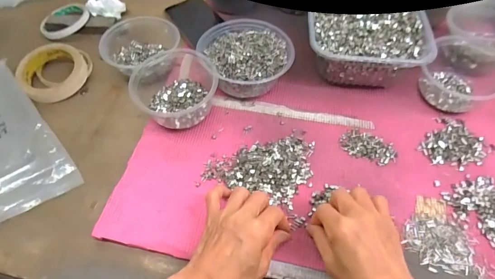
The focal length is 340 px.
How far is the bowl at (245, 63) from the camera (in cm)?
51.0
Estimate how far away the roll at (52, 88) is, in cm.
52.3
